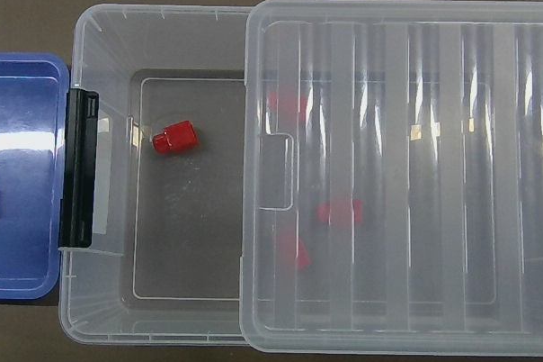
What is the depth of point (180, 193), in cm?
85.4
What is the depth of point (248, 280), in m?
0.66
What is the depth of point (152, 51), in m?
0.88
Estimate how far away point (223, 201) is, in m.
0.85
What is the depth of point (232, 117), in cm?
86.8
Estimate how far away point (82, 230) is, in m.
0.68
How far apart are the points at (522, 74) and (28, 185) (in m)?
0.65
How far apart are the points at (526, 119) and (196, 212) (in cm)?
43.3
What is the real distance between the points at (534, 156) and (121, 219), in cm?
52.9
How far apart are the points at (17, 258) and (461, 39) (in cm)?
63.7
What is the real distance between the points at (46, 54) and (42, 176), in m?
0.17
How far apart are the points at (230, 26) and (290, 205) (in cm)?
33.7
